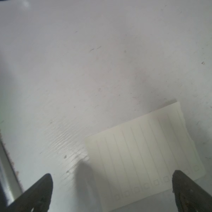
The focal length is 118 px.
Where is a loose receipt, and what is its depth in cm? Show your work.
Location: (143, 150)
Endpoints: (100, 174), (191, 139)
Apparent size = √((191 − 100)² + (174 − 139)²) = 97 px
True size ≈ 10.1 cm
Distance from the camera = focal length × true size / apparent size = 118 × 10.1 / 97 = 12.3 cm
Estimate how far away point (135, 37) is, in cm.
16.0
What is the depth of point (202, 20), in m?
0.160
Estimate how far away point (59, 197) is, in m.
0.121
